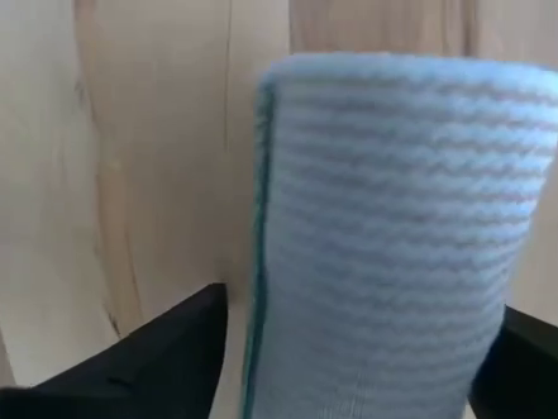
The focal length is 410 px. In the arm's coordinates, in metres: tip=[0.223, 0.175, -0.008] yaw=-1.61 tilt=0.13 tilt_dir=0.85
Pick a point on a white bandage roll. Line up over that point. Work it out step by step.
White bandage roll: at (408, 241)
Where the gripper would land: (341, 299)
Gap right in the image ≈ 0.010 m
Gap up in the image ≈ 0.027 m
Image right, in the arm's axes = (cos(yaw), sin(yaw)) = (cos(-1.61), sin(-1.61)) = (-0.039, -0.999)
Image up, in the arm's axes = (-sin(yaw), cos(yaw)) = (0.999, -0.039)
Move = gap right × image right + gap up × image up = 0.010 × (-0.039, -0.999) + 0.027 × (0.999, -0.039) = (0.027, -0.011) m
Target = tip + move = (0.223, 0.175) + (0.027, -0.011) = (0.250, 0.164) m
Length of the move = √(0.027² + (-0.011)²) = 0.029 m
Already lined up (within 0.02 m)? 0.029 ≥ 0.02, so no
